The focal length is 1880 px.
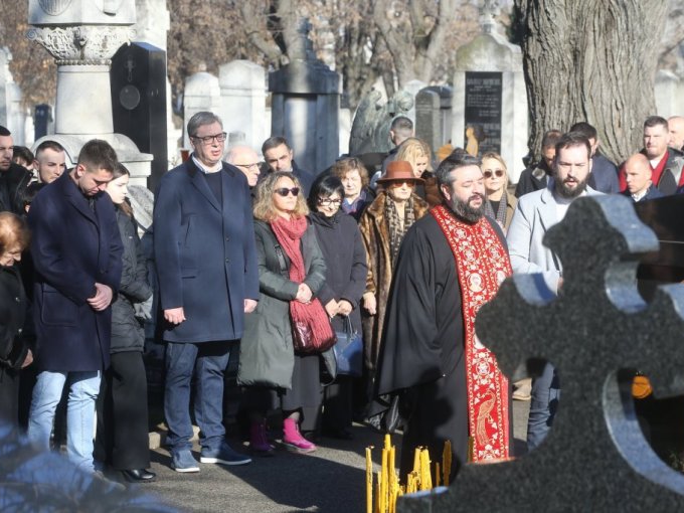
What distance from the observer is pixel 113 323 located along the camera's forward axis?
9.88 meters

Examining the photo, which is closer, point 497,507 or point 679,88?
point 497,507

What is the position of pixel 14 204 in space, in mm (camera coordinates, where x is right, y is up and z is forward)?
(-2016, 319, 11562)

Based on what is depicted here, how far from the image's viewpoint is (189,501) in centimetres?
973

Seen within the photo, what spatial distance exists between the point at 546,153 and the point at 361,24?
45.1m

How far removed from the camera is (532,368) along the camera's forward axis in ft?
12.5

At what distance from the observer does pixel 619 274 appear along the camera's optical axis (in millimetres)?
3535

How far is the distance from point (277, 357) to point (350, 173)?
237 centimetres

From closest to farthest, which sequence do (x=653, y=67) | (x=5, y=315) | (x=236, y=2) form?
(x=5, y=315) → (x=653, y=67) → (x=236, y=2)

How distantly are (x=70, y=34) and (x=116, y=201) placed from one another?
7.33m

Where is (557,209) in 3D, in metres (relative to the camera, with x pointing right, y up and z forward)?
(1.12, 0.24, 9.73)

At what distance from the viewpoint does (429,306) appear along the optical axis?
26.8 feet

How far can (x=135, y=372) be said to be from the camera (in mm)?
10079

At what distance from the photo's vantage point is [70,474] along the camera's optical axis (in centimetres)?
348

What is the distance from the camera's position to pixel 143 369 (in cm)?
1017

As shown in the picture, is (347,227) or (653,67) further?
(653,67)

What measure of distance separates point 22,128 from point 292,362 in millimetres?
28606

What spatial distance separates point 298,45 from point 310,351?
1722 cm

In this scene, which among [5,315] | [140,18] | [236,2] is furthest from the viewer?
[236,2]

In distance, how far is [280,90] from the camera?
940 inches

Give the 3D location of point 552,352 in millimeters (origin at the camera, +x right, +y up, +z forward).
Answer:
(411, -187, 3658)

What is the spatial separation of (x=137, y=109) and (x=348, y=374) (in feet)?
35.5

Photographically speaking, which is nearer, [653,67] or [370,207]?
[370,207]
